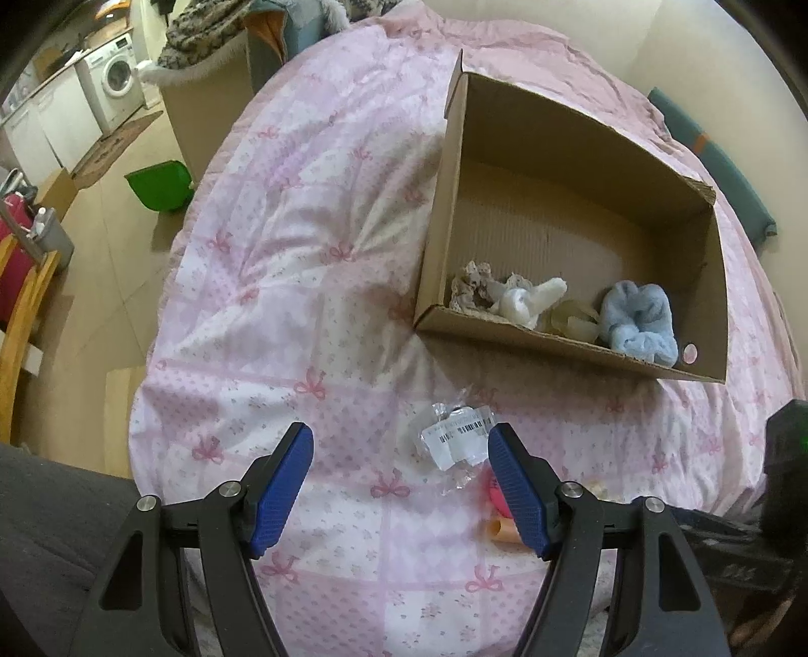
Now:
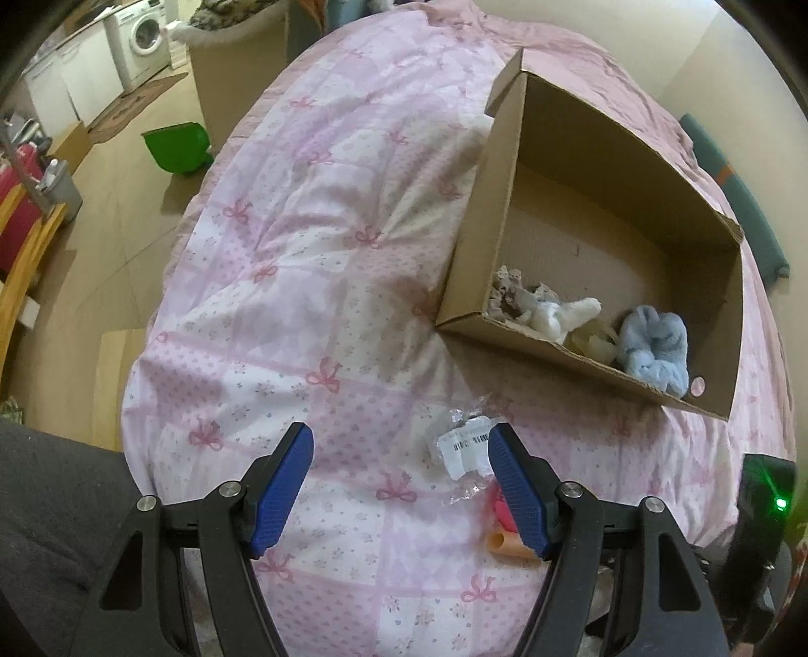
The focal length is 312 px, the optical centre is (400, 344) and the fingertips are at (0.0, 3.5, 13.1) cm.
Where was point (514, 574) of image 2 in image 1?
[520, 562]
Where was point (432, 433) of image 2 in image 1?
[416, 427]
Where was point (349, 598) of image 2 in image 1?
[354, 595]
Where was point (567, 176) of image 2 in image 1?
[530, 167]
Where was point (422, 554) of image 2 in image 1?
[422, 547]
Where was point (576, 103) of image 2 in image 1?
[521, 95]
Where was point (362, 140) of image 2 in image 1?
[328, 161]
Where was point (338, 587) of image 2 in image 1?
[342, 585]
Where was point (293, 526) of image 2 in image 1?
[294, 528]
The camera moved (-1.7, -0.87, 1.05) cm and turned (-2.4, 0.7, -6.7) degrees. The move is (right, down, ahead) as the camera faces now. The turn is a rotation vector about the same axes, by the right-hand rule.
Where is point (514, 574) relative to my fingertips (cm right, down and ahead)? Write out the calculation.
Same point in image 1: (520, 562)
Lens distortion: too large to triangulate
Depth ≈ 16.0 cm
Right of the camera ≈ 7.9 cm
Down from the camera ≈ 15.9 cm
Offset = (right, down, depth) − fingertips = (7.9, 15.9, 16.0) − (0.0, 3.5, 13.1) = (7.9, 12.4, 2.9) cm
Would closing now pinch that exact spot? no
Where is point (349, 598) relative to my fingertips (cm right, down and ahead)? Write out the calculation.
Same point in image 1: (354, 595)
Lens distortion: too large to triangulate
Depth ≈ 13.4 cm
Right of the camera ≈ -2.9 cm
Down from the camera ≈ 14.7 cm
Offset = (right, down, depth) − fingertips = (-2.9, 14.7, 13.4) − (0.0, 3.5, 13.1) = (-2.9, 11.2, 0.3) cm
Would closing now pinch that exact spot? no
